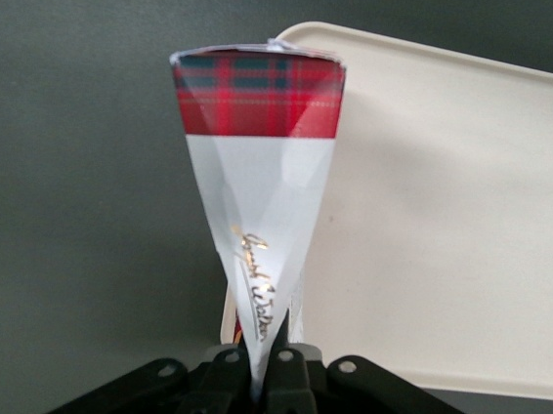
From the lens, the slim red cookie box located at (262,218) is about 0.113 m away.
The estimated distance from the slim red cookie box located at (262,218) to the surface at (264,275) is 0.018 m.
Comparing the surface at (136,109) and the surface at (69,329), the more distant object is the surface at (69,329).
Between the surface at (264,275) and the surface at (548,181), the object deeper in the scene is the surface at (548,181).
